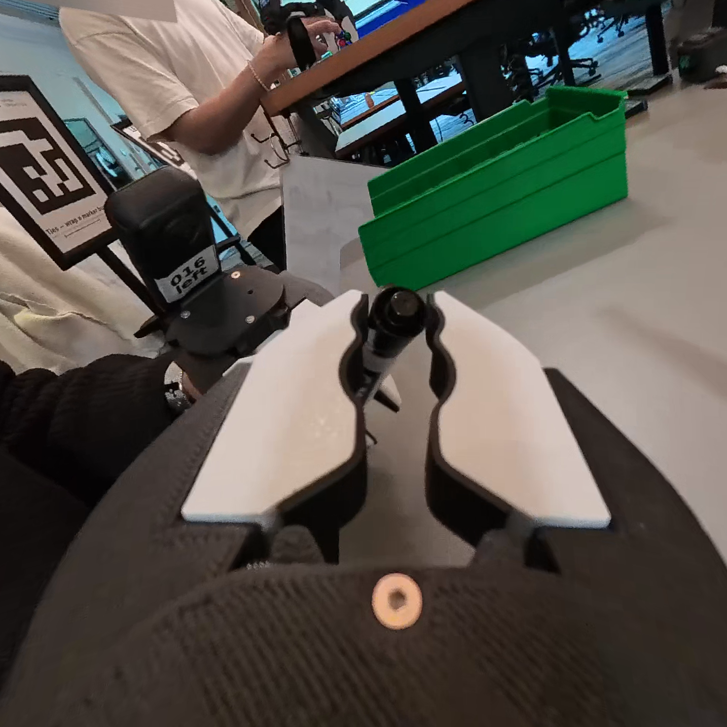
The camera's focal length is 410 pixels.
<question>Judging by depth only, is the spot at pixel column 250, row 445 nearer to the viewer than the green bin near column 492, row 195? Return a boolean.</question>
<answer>True</answer>
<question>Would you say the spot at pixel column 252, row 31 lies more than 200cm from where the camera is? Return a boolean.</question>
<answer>False</answer>
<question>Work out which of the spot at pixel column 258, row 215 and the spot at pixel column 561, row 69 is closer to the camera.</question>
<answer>The spot at pixel column 258, row 215</answer>
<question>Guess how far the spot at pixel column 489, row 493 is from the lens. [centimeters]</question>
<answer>6.9cm</answer>
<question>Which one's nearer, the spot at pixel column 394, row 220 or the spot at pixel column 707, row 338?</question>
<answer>The spot at pixel column 707, row 338</answer>
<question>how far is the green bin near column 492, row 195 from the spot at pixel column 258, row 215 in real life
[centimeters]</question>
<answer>75.6cm</answer>
